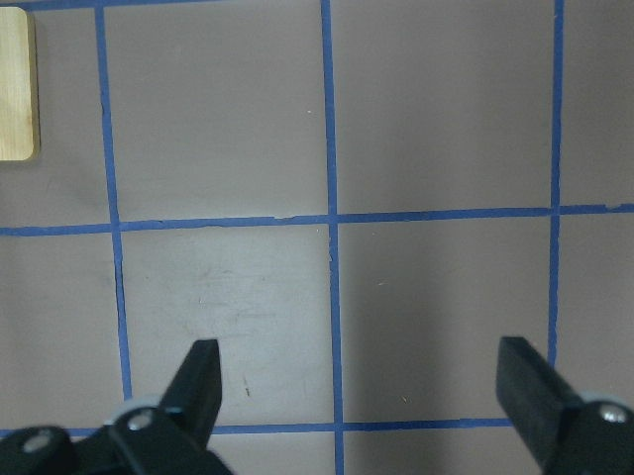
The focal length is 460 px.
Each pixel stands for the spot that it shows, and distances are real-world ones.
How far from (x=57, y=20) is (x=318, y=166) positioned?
31.6 centimetres

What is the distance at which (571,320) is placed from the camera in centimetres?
51.4

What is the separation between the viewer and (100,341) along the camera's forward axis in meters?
0.524

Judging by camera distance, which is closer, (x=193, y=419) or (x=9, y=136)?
(x=193, y=419)

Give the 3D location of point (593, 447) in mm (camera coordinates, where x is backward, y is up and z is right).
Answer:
(-86, -40, 50)

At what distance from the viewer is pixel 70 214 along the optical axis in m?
0.510

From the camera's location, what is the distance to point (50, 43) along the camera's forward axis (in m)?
0.491

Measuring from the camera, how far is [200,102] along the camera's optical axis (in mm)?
495

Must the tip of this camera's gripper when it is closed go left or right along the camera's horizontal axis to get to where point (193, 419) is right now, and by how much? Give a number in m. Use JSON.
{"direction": "left", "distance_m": 0.045}

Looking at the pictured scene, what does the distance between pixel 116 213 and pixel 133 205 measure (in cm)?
2.1

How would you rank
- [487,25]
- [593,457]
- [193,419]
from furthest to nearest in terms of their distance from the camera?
[487,25], [193,419], [593,457]

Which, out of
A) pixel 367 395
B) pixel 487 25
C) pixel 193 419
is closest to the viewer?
pixel 193 419

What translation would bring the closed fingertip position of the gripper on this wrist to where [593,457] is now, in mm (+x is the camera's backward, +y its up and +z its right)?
(79, 0, 36)

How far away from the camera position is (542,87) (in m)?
0.489

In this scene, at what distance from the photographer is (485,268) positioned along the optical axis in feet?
1.670

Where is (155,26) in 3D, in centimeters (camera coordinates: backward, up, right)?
(-48.8, 22.2, -17.9)

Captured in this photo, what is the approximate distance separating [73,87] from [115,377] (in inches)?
12.78

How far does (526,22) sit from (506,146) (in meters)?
0.130

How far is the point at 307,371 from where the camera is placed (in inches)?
20.64

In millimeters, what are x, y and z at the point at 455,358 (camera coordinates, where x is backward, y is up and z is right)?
(-520, -138, 146)

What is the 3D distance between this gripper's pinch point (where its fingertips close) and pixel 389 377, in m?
0.389

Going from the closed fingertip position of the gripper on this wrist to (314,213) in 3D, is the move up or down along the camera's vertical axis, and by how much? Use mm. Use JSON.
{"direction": "up", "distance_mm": 64}

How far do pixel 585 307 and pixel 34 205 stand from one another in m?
0.620

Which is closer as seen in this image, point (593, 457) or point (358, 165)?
point (593, 457)

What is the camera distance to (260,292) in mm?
516

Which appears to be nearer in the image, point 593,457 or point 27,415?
point 593,457
